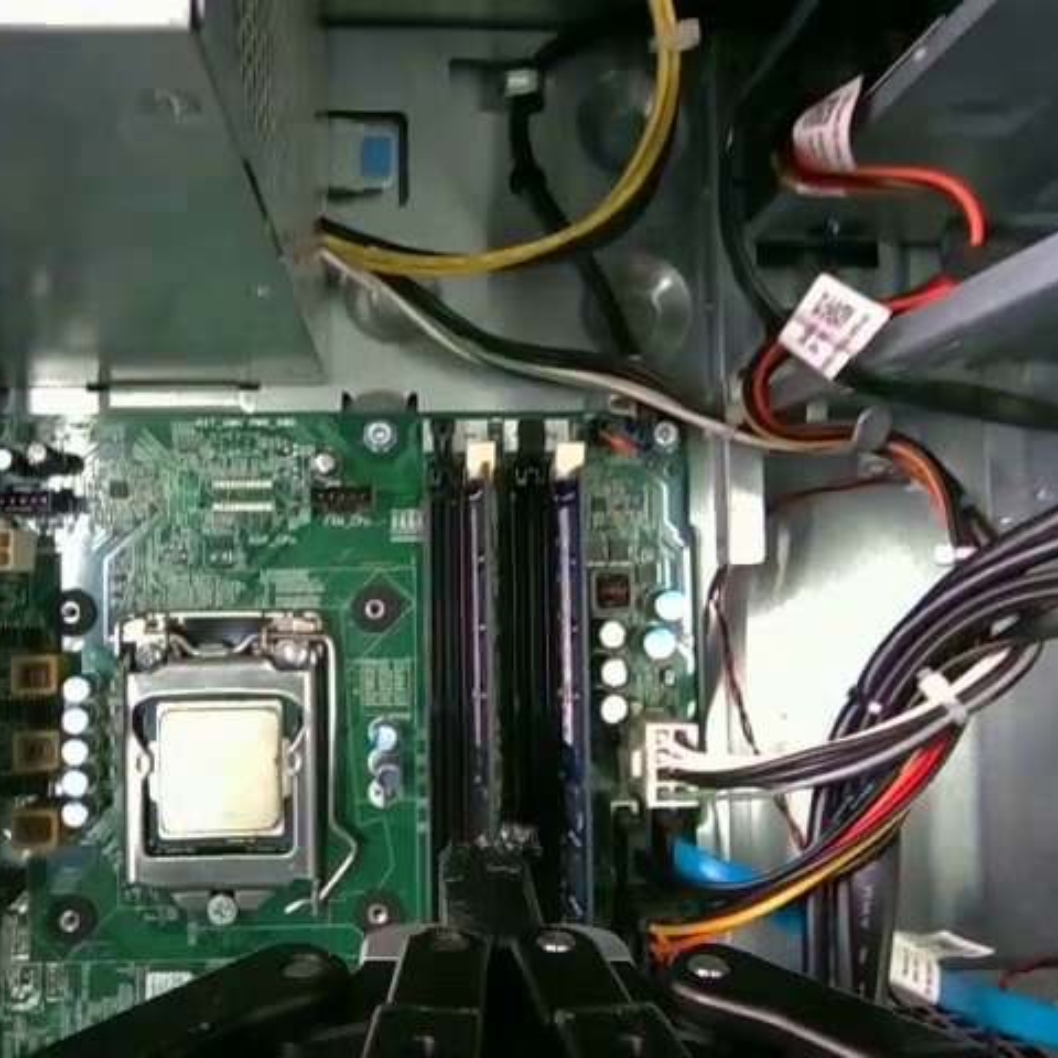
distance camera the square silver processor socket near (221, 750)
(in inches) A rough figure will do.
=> about 8 in
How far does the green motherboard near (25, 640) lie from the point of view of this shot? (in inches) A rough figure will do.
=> about 8 in
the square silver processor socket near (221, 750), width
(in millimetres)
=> about 32 mm
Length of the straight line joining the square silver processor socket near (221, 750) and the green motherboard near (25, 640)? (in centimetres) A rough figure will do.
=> about 6 cm
